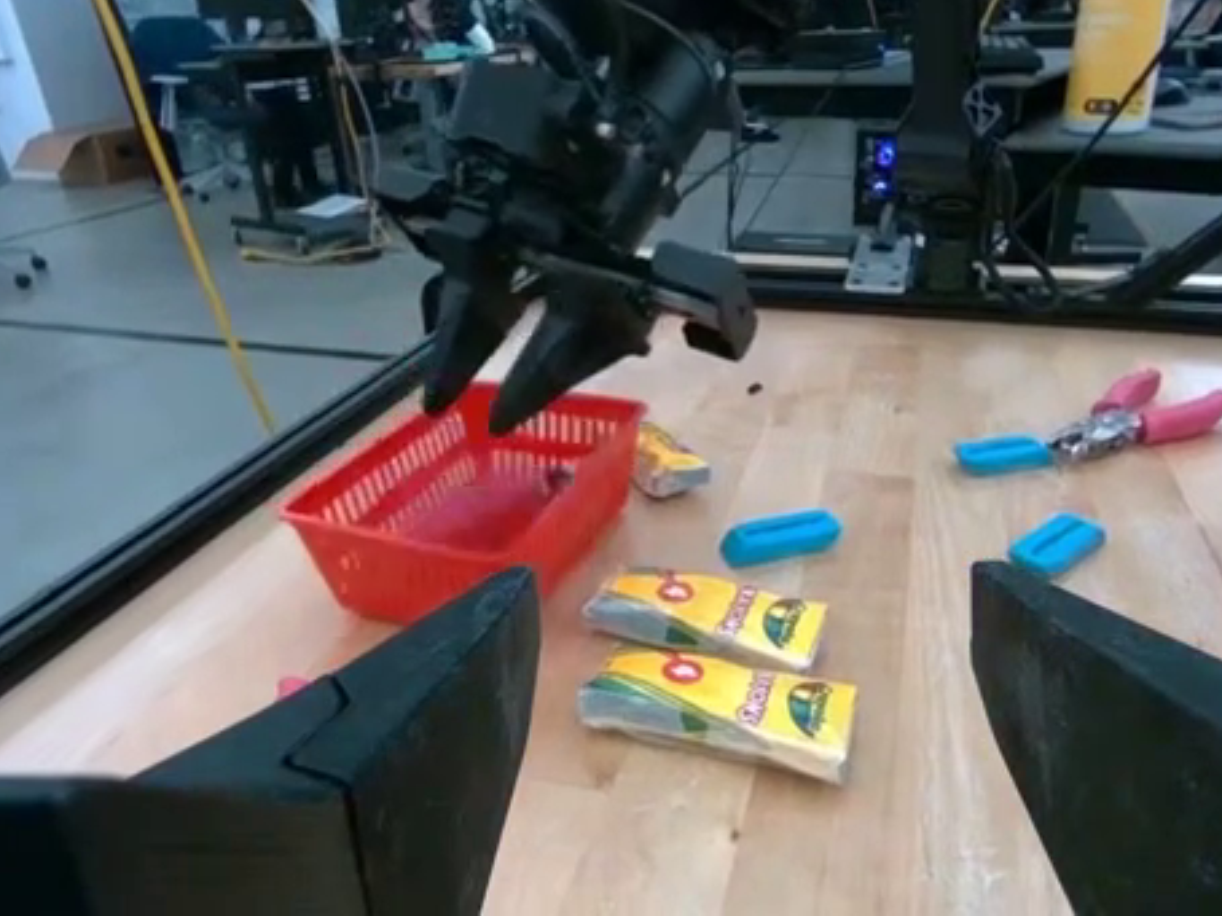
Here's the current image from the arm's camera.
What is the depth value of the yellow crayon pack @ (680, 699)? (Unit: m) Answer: 0.302 meters
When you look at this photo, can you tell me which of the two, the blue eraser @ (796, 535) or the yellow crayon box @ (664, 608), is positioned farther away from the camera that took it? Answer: the blue eraser
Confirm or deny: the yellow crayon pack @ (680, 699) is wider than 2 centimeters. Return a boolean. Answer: true
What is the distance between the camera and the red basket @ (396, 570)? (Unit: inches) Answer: 13.9 inches
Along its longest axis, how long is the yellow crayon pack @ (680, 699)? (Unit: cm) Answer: 9.1 centimeters
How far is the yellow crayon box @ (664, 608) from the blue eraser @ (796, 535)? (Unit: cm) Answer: 9.2 centimeters
